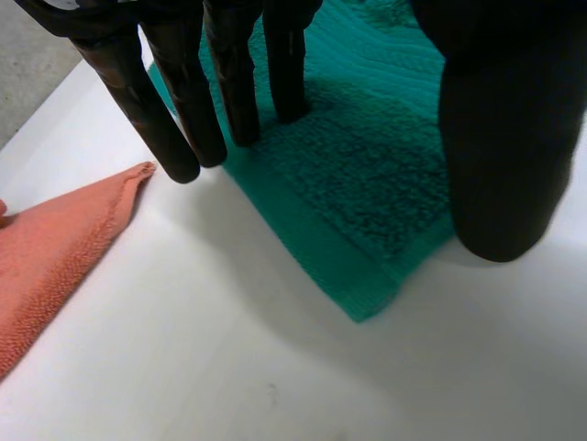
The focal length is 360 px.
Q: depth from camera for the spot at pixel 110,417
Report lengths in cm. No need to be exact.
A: 13 cm.
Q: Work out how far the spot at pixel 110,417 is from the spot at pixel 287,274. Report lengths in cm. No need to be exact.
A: 8 cm.
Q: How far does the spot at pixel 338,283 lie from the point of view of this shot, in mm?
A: 111 mm.
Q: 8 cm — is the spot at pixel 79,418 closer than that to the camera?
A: No.
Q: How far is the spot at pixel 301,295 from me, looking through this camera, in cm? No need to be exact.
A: 12 cm.
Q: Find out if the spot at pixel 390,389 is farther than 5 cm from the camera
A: Yes.
